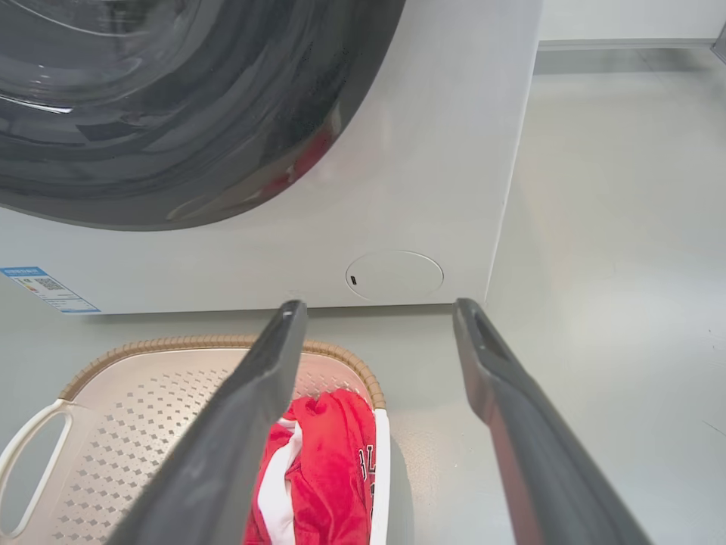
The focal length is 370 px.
pixel [560, 319] distance from lens (millimeters) = 478
pixel [649, 236] minus pixel [473, 197] depth (millimeters) = 199
nearest to cam (pixel [626, 166]|pixel [48, 38]) = pixel [48, 38]
pixel [437, 238] observed depth (millimeters) = 385
pixel [79, 218] observed depth (millimeters) = 353
pixel [649, 236] to pixel [79, 218] dist (millimeters) = 721
Distance (pixel [473, 197], pixel [560, 319]) (millimeters) = 249
